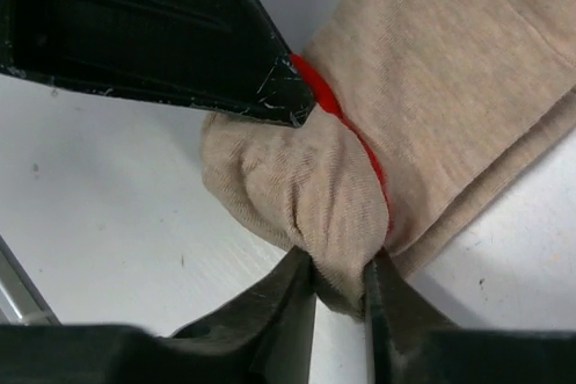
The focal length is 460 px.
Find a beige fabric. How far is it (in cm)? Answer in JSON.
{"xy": [449, 52], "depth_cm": 13.9}
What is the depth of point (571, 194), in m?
0.130
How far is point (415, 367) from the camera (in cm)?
4.0
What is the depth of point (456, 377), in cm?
3.2
